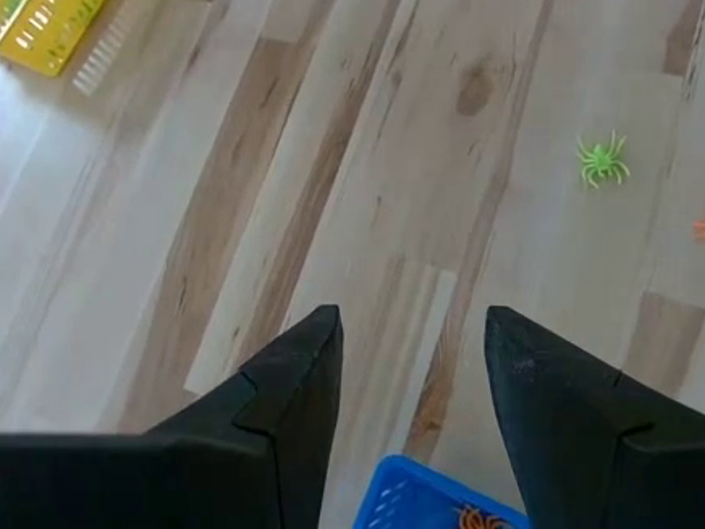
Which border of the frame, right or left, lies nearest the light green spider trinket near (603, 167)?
Right.
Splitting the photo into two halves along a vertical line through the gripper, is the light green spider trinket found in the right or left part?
Right.
